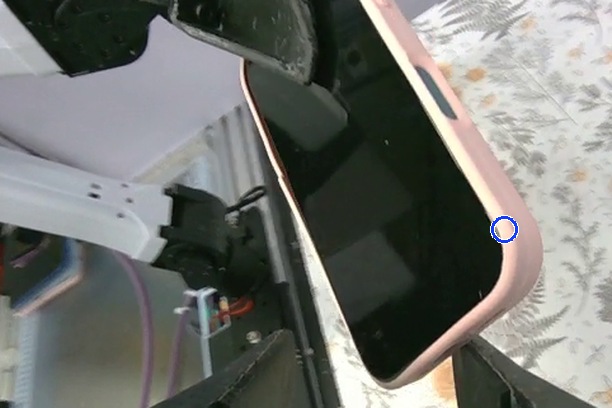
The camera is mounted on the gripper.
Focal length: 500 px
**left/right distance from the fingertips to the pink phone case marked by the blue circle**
right by 1.1 inches

